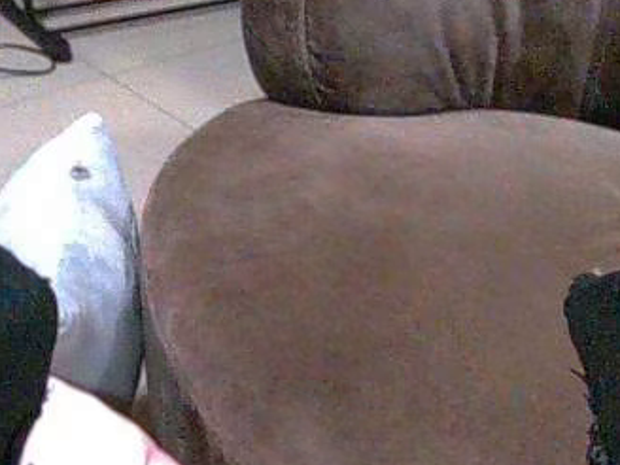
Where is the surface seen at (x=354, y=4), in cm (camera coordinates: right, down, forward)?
(3.8, -19.3, 65.3)

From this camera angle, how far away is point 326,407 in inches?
16.19

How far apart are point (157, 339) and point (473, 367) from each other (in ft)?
0.658

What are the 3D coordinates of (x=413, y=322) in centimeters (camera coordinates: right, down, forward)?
(5.9, 5.2, 44.6)

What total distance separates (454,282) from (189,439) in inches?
7.32

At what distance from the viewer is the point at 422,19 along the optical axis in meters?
0.682

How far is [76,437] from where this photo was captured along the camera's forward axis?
0.417 meters

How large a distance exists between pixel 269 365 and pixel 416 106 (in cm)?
36.7

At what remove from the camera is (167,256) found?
0.527 metres

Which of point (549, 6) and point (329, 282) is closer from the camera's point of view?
point (329, 282)

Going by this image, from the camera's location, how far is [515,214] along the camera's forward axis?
54.4 cm

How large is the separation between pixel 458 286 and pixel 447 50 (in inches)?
12.28

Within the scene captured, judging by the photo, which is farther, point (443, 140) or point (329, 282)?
point (443, 140)

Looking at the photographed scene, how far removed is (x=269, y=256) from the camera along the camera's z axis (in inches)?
19.57

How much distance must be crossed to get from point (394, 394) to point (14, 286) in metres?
0.341

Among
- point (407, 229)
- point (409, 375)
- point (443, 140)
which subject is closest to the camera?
point (409, 375)

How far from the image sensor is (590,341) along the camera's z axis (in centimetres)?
10.6

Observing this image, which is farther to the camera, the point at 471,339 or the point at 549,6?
the point at 549,6

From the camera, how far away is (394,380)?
417mm

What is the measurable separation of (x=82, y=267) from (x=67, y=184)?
0.318ft

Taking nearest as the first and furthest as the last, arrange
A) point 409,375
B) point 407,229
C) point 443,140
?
point 409,375 < point 407,229 < point 443,140

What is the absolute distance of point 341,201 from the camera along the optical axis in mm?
542

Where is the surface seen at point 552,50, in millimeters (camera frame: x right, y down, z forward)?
(225, -169, 728)
